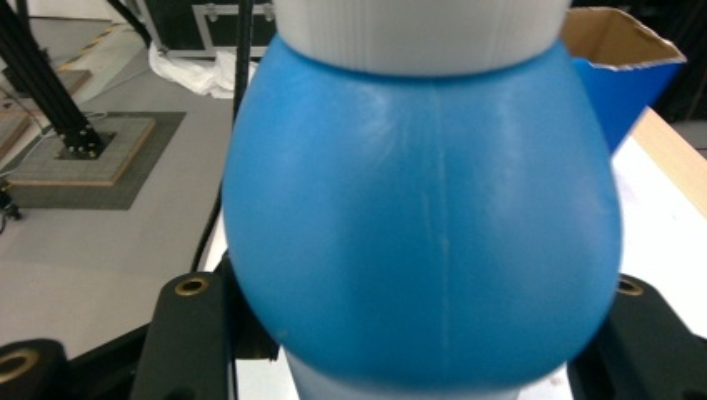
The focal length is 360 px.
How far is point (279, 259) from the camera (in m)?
0.060
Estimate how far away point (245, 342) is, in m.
0.082
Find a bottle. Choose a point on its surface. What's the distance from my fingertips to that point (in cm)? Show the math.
Where the fingertips would meet: pixel (381, 227), depth ≈ 11.2 cm
Bottle: pixel (421, 204), depth ≈ 5.2 cm
Forward = object depth − fingertip depth = 5.2 − 11.2 = -6.0 cm
Right of the fingertips ≈ 0.1 cm
Down from the fingertips ≈ -0.8 cm
Straight-line distance = √(forward² + right² + down²) = √((-6.0)² + 0.1² + (-0.8)²) = 6.1 cm
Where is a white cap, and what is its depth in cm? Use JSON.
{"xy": [409, 37], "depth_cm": 4.6}
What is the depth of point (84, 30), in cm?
240.5
